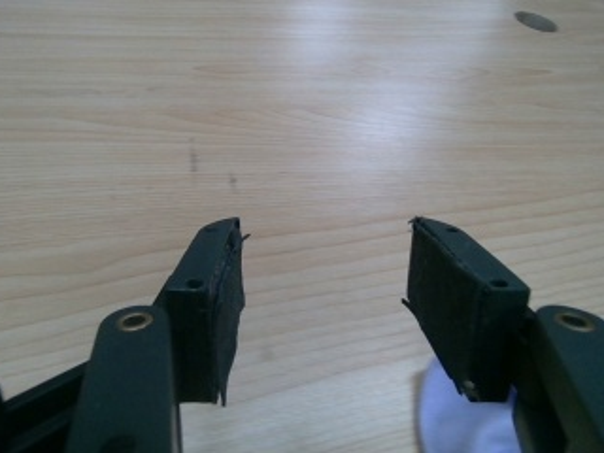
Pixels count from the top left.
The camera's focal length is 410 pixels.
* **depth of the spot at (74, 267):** 17.8 centimeters
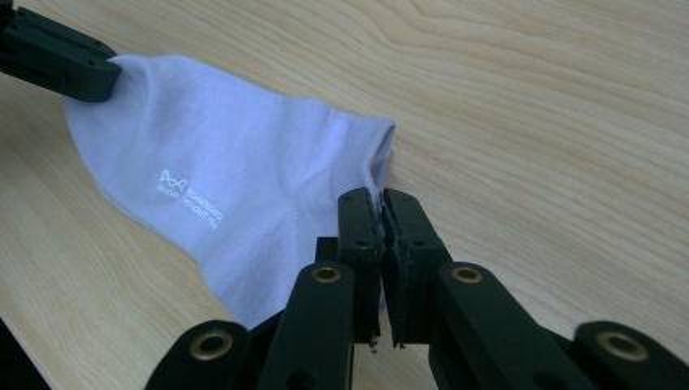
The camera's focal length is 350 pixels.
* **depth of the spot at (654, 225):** 13.5 centimeters
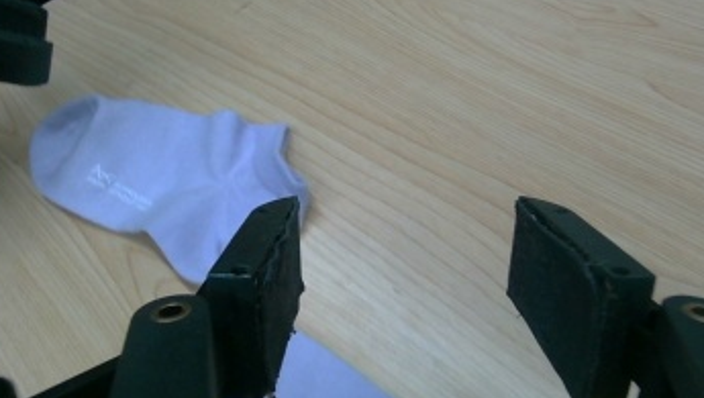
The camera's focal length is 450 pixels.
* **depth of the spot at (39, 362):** 19.2 centimeters
